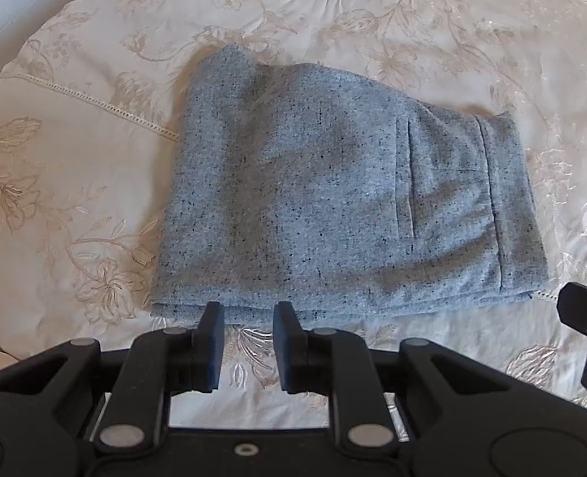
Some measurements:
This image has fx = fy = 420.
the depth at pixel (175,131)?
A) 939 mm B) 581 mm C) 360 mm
C
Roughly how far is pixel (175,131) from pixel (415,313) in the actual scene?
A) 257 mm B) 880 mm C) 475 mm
A
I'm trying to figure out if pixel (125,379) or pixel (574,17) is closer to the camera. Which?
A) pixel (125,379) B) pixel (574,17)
A
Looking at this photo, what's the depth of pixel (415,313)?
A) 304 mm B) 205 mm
A
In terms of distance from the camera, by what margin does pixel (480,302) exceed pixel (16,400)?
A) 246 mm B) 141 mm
A
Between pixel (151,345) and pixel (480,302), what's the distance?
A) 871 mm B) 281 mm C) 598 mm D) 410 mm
B
